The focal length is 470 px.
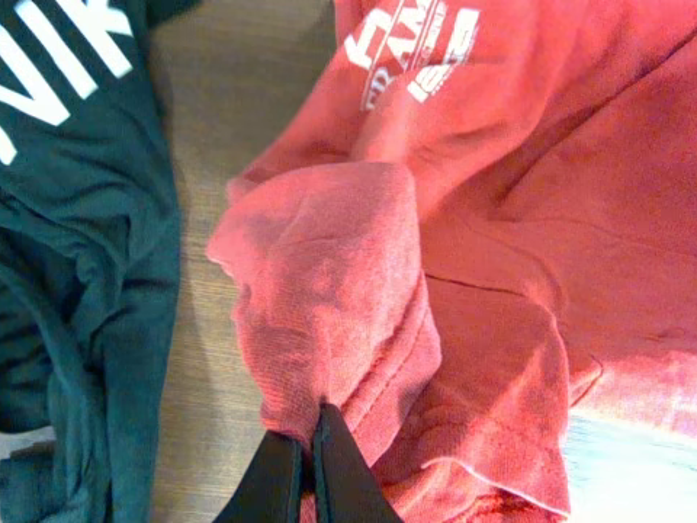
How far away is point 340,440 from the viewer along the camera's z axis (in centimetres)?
7.6

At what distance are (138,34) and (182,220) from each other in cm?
14.4

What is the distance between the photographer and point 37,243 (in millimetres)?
328

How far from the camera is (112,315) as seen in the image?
330 millimetres

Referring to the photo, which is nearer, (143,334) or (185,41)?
(143,334)

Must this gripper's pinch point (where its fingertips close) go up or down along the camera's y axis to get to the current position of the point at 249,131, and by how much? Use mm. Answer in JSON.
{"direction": "up", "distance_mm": 136}

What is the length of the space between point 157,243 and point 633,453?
0.408 meters

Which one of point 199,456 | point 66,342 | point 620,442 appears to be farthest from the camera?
point 620,442

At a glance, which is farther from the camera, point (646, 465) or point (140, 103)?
point (646, 465)

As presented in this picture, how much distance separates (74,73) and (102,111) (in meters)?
0.035

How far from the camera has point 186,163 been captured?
0.362m

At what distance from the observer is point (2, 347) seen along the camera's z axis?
33.6 cm

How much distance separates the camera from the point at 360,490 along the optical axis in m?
0.062

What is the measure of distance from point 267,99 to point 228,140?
0.147 ft

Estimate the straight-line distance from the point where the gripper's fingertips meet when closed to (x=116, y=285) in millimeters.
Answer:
284

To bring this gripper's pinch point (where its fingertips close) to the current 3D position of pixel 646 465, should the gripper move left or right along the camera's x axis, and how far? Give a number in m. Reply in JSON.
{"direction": "right", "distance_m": 0.244}

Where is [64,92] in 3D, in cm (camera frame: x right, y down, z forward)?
(-21.2, -12.6, 33.4)

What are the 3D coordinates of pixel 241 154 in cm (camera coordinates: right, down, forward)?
(-8.4, -8.4, 36.6)

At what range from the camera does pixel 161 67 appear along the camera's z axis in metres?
0.362

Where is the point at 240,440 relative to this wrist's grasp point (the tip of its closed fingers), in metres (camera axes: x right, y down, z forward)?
(-0.077, 0.106, 0.267)

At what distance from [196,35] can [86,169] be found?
0.450 ft

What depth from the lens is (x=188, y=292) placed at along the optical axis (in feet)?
1.182

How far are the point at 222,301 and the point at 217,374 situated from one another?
0.057 metres

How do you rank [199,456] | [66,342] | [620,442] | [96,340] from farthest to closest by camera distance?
[620,442] → [199,456] → [96,340] → [66,342]

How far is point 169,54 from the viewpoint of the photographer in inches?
14.28

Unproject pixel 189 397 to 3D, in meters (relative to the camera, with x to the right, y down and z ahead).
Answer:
(-0.124, 0.106, 0.359)
